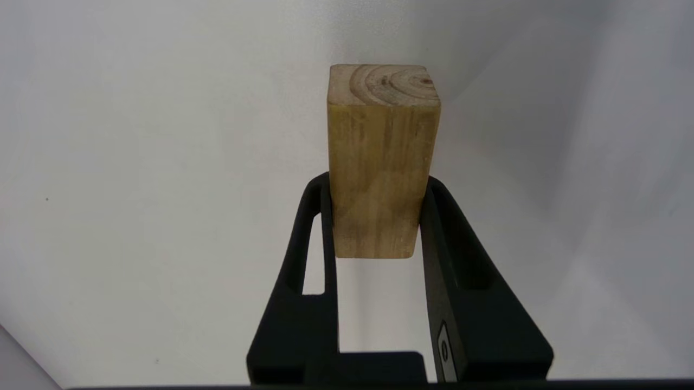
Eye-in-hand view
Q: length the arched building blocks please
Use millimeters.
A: 63
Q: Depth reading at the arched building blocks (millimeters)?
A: 100
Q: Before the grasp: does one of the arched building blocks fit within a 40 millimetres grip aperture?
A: Yes
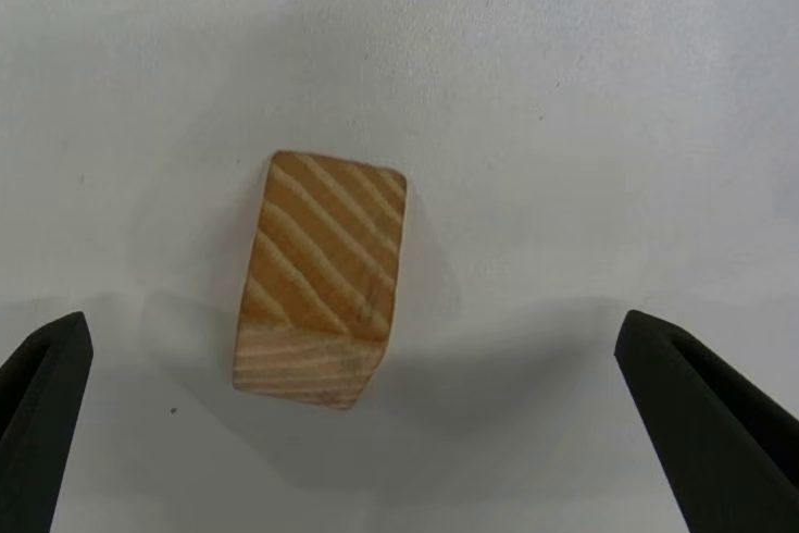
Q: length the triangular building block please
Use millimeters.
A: 47
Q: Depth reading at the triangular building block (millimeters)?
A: 119
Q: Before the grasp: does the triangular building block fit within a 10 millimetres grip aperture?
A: No
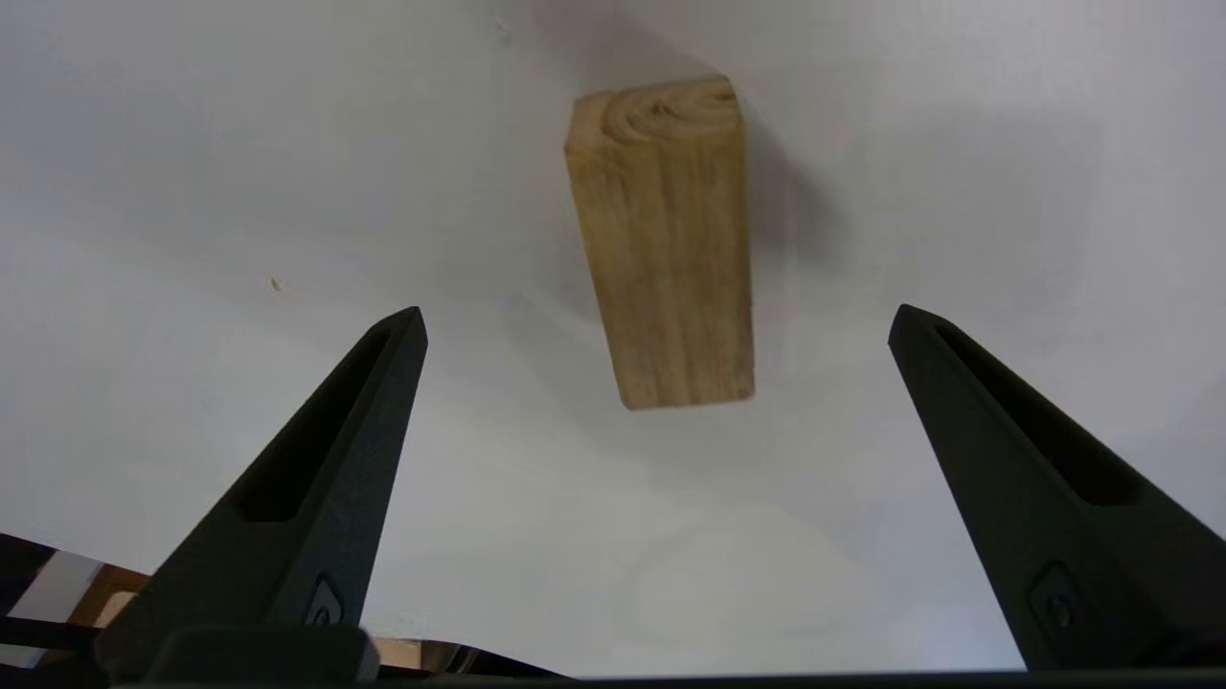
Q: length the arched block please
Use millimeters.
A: 64
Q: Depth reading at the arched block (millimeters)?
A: 109
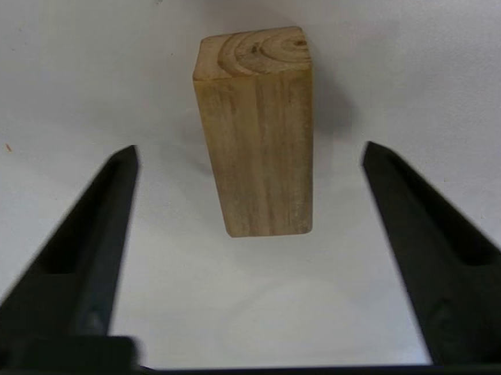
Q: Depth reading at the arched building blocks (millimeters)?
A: 100
